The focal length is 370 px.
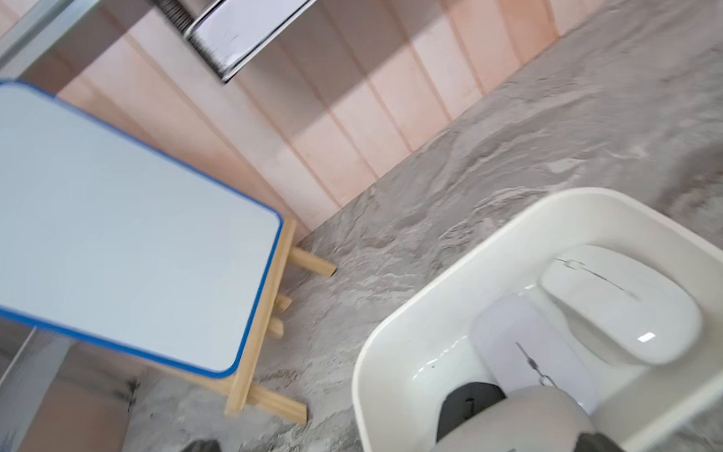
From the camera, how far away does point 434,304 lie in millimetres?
312

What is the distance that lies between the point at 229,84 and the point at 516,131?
14.68 inches

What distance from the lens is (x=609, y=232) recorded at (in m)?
0.265

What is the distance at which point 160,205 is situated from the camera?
0.414 meters

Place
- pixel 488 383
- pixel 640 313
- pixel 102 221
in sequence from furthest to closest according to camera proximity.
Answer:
pixel 102 221 → pixel 488 383 → pixel 640 313

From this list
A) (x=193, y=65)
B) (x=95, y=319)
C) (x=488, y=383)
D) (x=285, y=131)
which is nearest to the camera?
(x=488, y=383)

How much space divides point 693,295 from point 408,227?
293 mm

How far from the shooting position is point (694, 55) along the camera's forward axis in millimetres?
351

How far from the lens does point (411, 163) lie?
0.550 m

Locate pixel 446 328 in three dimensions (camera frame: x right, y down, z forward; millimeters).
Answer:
(76, 85, 323)

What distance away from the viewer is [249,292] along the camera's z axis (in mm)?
413

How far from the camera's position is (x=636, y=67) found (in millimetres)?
391

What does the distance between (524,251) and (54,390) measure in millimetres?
719

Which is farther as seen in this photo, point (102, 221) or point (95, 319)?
point (102, 221)

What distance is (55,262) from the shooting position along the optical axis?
33.8 centimetres

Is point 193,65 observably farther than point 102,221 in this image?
Yes

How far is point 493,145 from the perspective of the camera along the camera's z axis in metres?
0.462

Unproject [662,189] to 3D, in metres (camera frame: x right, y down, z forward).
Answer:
(0.254, -0.029, 0.291)

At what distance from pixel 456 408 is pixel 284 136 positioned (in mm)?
419

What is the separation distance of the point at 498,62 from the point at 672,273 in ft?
1.346

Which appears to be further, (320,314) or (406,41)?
(406,41)

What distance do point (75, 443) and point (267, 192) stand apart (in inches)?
17.70

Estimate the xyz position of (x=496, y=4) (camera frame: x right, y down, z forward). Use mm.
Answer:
(191, -289, 514)
